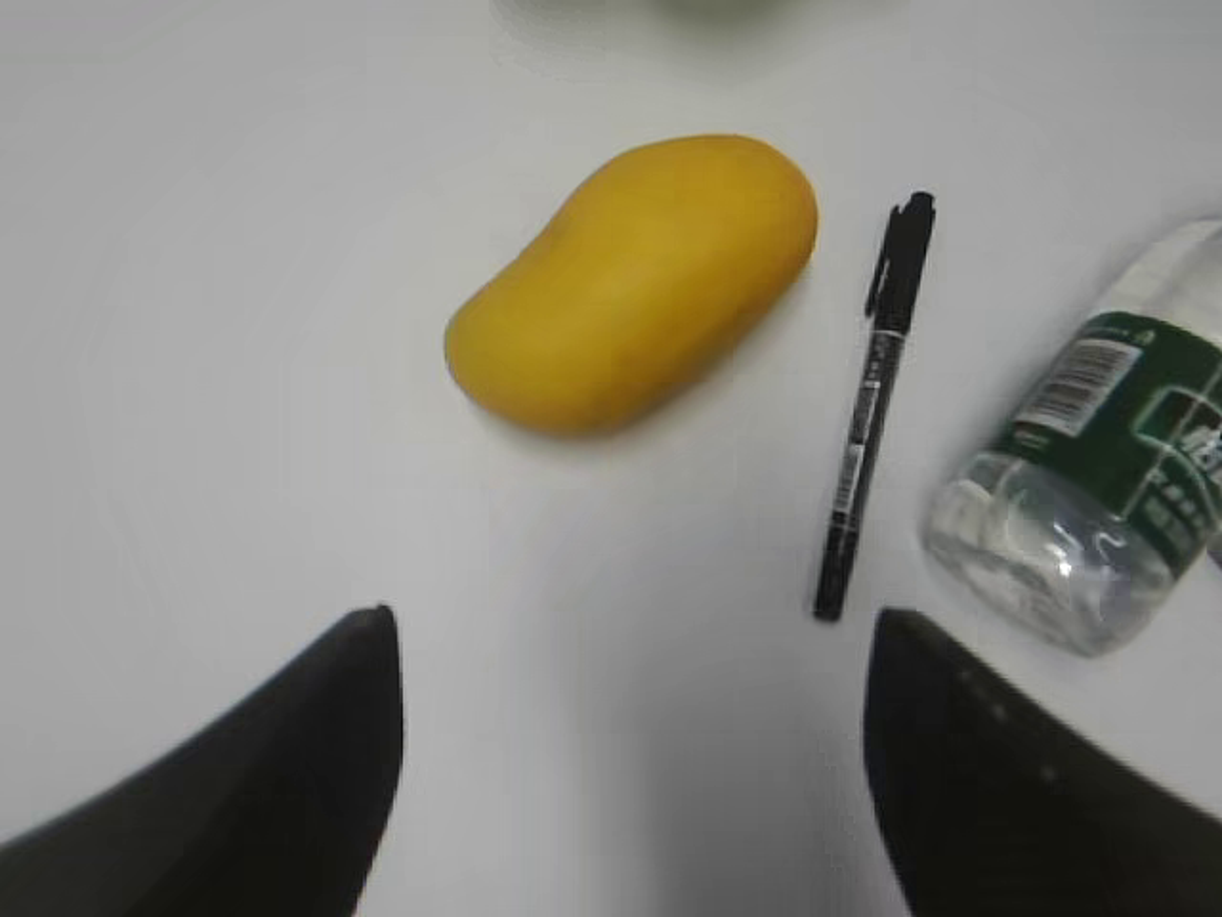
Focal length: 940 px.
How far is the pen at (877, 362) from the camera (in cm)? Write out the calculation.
True size ≈ 13.8 cm
Edge pixels: (820, 620), (915, 193)
Size in the image = sqrt((915 - 820)^2 + (620 - 193)^2) = 437 px
Distance = focal length * true size / size in the image = 940 * 13.8 / 437 = 29.7 cm
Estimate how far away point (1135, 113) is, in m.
0.31
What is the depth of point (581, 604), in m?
0.29
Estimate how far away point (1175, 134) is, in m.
0.31
